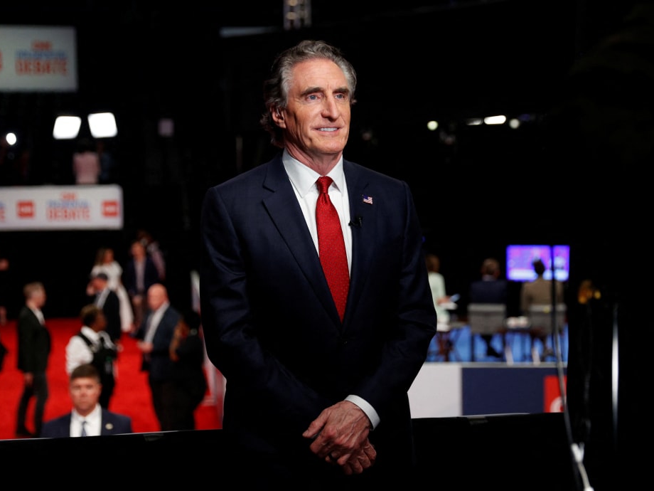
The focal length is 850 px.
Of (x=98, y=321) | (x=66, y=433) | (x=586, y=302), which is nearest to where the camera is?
(x=586, y=302)

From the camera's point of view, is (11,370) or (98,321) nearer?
(98,321)

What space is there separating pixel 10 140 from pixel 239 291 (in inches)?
646

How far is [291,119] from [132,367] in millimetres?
10848

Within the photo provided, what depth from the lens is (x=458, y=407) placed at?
6.14 m

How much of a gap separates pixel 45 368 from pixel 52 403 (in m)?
2.54

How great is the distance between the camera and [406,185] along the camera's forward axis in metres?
2.03

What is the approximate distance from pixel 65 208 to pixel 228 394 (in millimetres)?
8887

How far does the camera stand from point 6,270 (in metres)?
16.7

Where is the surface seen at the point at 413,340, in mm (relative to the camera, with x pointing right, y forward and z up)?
(193, 1904, -212)

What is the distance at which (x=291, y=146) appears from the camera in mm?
1951

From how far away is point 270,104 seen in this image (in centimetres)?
193

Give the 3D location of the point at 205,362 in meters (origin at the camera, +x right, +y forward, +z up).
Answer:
(-1.35, 9.43, -1.30)

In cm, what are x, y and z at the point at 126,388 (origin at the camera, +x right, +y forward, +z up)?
(-254, 1077, -182)

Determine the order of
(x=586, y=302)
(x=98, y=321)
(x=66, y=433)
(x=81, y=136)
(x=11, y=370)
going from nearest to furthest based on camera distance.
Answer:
(x=586, y=302) < (x=66, y=433) < (x=98, y=321) < (x=11, y=370) < (x=81, y=136)

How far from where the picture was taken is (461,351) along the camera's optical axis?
46.4 ft

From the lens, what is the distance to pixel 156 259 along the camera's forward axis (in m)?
13.8

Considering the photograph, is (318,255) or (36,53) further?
(36,53)

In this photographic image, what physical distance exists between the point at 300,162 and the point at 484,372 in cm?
439

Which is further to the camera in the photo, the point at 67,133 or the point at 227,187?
the point at 67,133

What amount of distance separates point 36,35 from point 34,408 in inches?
168

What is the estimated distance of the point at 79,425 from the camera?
528 cm

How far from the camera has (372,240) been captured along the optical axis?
189cm
